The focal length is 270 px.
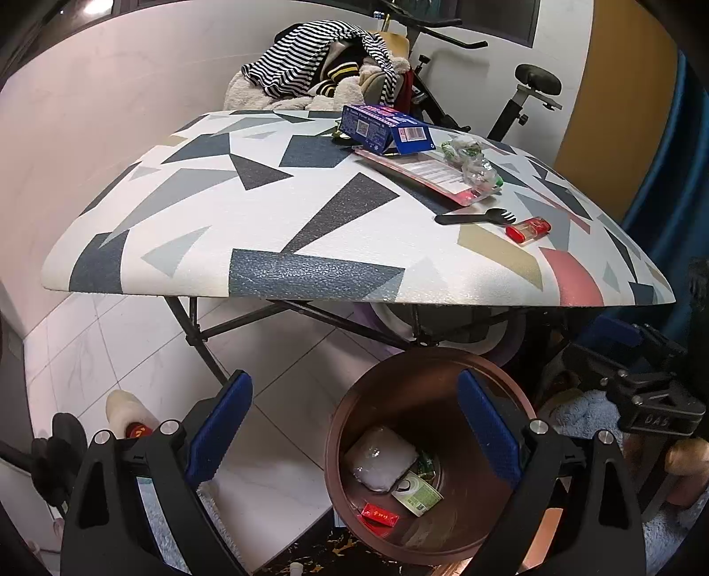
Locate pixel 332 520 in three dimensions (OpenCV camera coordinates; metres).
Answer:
(-0.040, 0.452, 0.405)

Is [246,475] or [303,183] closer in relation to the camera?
[303,183]

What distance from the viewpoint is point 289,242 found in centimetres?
18.9

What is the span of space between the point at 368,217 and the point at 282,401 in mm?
513

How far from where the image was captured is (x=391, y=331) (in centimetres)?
50.9

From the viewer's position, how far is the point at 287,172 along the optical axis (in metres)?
0.271

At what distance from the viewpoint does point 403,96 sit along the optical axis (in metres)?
0.850

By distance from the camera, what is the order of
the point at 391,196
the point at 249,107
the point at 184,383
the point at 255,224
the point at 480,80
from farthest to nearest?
the point at 480,80 > the point at 249,107 > the point at 184,383 > the point at 391,196 > the point at 255,224

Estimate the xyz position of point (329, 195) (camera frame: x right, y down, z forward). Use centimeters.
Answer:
(-2.1, -9.2, 24.1)

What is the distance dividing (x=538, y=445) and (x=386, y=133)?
316mm

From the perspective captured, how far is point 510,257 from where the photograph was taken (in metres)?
0.209

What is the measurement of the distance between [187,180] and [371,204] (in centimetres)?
21.4

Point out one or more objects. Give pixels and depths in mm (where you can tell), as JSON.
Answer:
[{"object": "patterned table", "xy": [310, 275], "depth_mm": 174}, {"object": "green-white wrapper", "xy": [417, 488], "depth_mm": 352}, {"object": "exercise bike", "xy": [532, 89]}, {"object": "white packet", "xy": [381, 459], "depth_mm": 407}, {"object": "red packet", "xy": [379, 516], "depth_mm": 310}, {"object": "brown bin", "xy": [443, 399], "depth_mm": 380}]

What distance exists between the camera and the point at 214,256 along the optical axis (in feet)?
0.571

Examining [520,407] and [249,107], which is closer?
[520,407]

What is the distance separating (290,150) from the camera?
12.74 inches

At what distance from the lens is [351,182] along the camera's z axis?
0.867ft

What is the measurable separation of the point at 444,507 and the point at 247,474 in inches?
15.81
